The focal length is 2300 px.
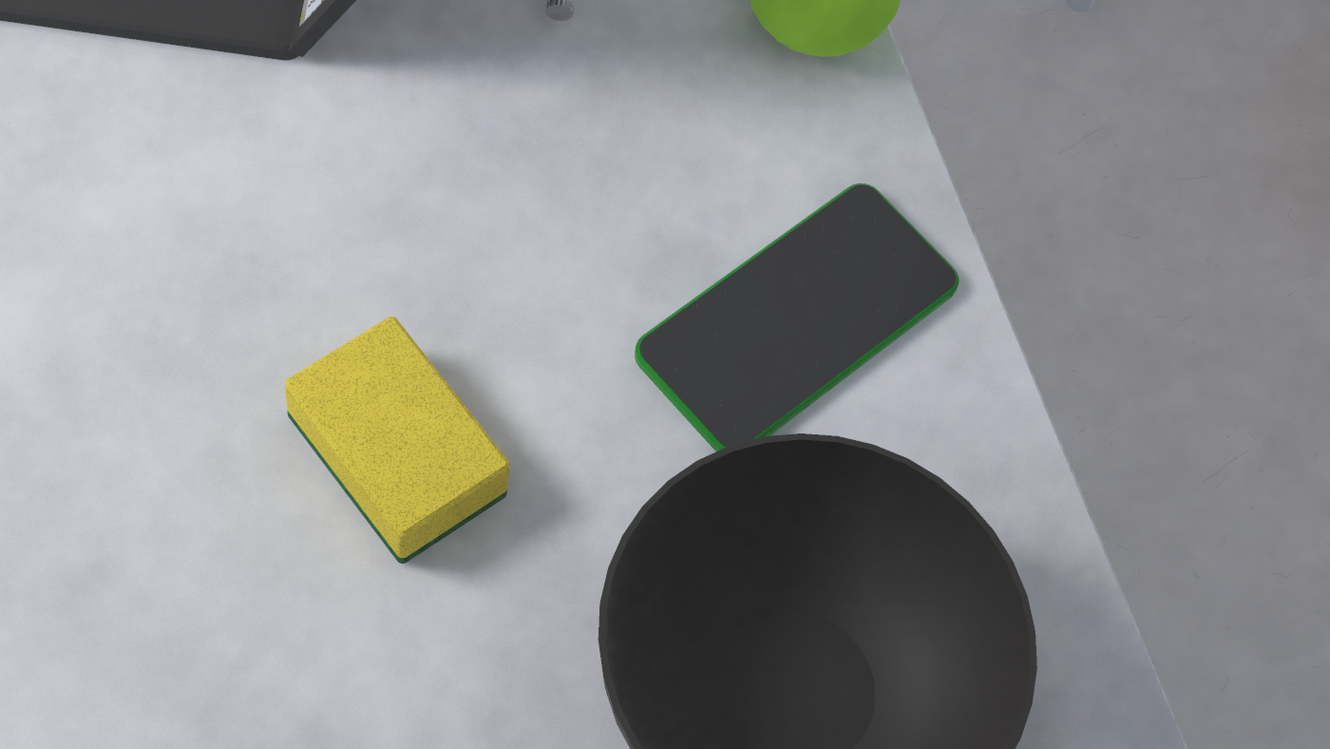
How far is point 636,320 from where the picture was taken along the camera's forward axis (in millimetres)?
1119

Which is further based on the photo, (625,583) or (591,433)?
(591,433)

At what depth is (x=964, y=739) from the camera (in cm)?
100.9

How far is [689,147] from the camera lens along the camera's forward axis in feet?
3.824

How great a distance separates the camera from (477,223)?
1.133 m

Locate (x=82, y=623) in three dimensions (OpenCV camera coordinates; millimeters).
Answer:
(-259, 110, 1022)

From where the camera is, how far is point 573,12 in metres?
1.184

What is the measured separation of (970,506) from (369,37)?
15.77 inches

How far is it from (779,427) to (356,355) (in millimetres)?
204

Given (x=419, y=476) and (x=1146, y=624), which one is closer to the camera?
(x=419, y=476)

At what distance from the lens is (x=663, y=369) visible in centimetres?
110.0

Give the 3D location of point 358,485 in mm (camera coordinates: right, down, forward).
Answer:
(-137, 50, 1032)

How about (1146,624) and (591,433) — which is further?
(1146,624)

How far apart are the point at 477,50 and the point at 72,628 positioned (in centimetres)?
36.0

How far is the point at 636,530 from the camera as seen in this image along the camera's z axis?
0.993m

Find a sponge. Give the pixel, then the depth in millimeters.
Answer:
(397, 439), 1038 millimeters

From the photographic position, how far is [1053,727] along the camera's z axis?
3.448ft

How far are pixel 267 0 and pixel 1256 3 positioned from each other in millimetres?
1377
